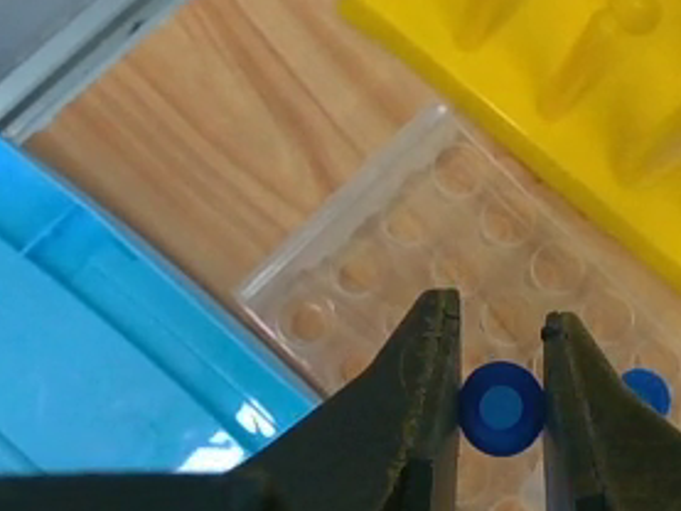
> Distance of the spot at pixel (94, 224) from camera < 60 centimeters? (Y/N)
Y.
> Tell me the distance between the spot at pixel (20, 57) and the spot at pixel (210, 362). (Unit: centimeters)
14.0 centimeters.
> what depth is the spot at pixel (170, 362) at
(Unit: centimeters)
27.8 centimeters.
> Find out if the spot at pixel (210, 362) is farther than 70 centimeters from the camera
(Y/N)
N.
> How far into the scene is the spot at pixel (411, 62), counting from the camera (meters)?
0.293 meters.
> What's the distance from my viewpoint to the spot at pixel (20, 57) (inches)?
13.7 inches.
